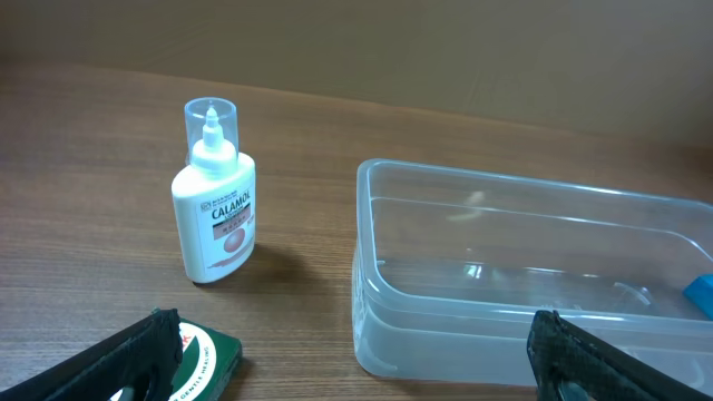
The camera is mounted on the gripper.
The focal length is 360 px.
From the viewpoint of this photo, the green box located at (206, 362) is 21 cm away.
The breadth of the white Calamol bottle located at (215, 206) is about 5 cm.
The direct distance between the white Calamol bottle located at (215, 206) and the green box located at (206, 362) works out to 9 cm.
